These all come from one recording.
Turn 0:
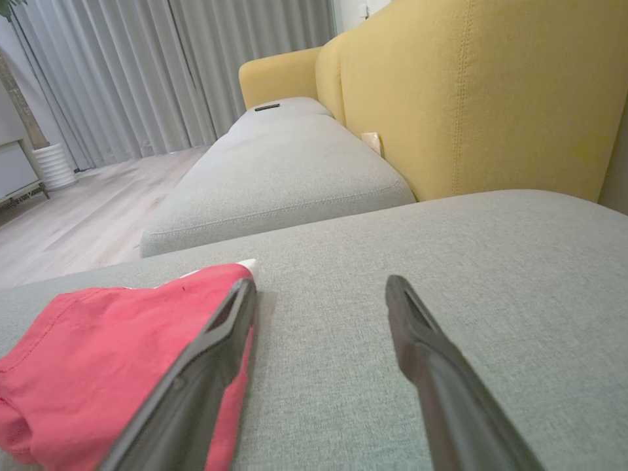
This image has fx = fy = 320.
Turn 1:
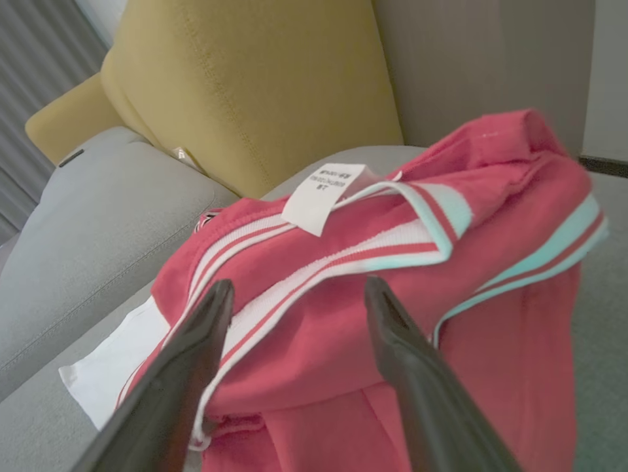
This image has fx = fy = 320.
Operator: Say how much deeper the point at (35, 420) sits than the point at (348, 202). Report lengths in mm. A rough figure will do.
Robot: 106mm
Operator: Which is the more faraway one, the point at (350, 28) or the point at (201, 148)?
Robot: the point at (201, 148)
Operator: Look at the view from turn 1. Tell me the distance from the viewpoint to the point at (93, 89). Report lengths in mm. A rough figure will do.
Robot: 2180mm
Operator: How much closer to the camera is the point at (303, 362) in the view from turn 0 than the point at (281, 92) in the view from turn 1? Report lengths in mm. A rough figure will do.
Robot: 266mm
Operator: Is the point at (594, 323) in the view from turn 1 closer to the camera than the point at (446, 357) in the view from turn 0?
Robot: nope
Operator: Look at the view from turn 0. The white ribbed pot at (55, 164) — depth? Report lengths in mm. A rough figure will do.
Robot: 2873mm
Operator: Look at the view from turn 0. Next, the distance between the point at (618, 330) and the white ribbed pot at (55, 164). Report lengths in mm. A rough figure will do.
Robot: 3723mm
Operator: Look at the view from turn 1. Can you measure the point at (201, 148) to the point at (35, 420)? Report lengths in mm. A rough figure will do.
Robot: 535mm
